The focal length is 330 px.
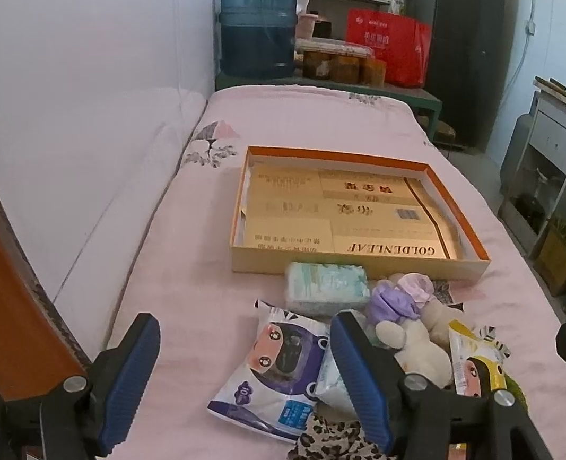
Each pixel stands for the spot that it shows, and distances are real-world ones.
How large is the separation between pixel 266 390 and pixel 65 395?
0.171m

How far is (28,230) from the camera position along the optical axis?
159mm

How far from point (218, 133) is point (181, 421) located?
51.8 cm

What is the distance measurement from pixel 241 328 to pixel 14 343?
0.185 metres

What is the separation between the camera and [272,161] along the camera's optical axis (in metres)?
0.489

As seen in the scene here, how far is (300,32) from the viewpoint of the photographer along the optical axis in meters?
1.292

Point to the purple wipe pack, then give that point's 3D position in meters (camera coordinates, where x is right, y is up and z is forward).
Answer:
(277, 367), at (-0.003, -0.100, 0.223)

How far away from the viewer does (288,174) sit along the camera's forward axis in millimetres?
479

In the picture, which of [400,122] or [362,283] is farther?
[400,122]

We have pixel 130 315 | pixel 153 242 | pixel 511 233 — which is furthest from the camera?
pixel 511 233

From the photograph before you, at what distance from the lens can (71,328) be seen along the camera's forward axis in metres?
0.209

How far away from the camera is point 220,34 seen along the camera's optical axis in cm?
93.3

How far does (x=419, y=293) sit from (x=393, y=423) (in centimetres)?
24.3

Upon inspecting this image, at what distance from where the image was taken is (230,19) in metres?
0.887

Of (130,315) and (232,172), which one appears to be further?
(232,172)

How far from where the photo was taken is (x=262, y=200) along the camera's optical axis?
41.8 centimetres

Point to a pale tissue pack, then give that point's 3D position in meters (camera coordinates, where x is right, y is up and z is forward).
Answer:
[327,287], at (0.040, -0.051, 0.283)

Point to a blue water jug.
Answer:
[258,22]

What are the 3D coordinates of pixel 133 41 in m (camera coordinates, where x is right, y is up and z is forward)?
(-0.162, 0.216, 0.295)

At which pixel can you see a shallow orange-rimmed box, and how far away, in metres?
[356,216], 0.405 metres

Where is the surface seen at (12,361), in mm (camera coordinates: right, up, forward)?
(-166, -83, 138)
